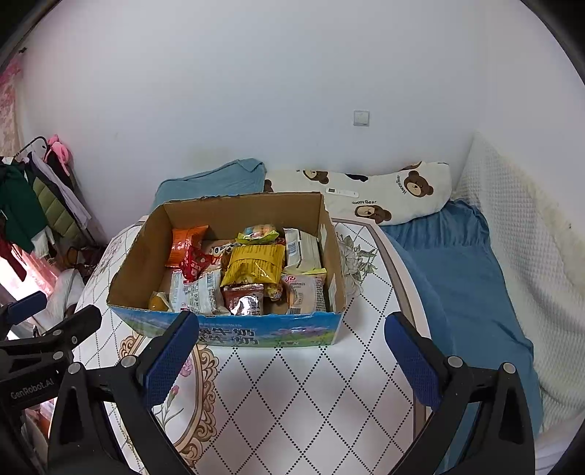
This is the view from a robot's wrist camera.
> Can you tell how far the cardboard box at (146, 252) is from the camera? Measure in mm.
Close to 386 millimetres.
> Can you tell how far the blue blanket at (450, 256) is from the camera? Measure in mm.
Close to 887 millimetres.
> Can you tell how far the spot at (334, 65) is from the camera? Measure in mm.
Close to 847 millimetres.
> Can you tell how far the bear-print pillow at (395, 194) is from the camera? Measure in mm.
Close to 1098 millimetres.
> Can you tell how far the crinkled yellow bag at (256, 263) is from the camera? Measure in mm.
Close to 360 millimetres.
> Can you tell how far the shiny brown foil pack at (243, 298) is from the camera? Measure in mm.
Close to 361 millimetres.
